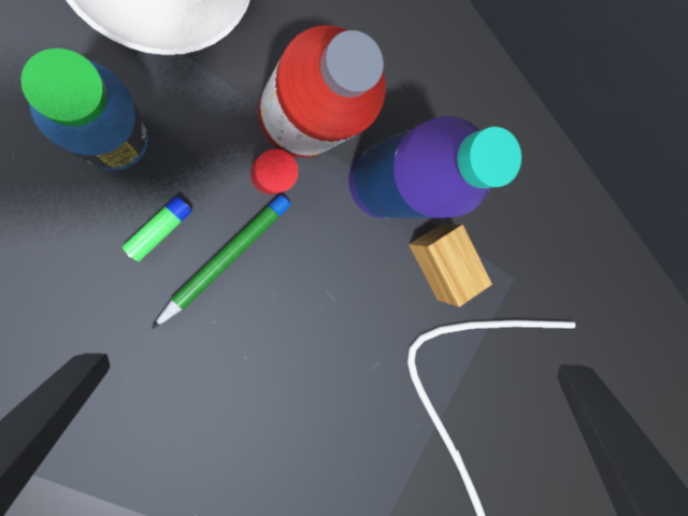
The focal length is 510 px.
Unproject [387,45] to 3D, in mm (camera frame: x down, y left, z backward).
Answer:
(-169, -35, -405)

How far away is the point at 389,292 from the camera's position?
16.45 inches

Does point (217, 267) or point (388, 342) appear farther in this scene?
point (388, 342)

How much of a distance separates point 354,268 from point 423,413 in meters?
0.140

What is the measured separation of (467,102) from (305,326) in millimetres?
229

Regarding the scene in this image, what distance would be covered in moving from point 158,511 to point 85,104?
292 millimetres

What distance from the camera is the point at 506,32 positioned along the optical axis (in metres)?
0.729

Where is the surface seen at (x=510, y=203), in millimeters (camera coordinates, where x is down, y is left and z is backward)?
(-48, -148, -445)

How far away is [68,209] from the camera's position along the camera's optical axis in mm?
351

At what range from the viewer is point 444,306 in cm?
43.3

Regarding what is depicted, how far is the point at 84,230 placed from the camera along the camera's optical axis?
354mm

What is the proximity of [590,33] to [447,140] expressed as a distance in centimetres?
47.9

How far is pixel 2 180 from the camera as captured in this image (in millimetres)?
340

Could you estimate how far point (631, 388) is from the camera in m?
0.498

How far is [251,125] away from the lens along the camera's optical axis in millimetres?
379
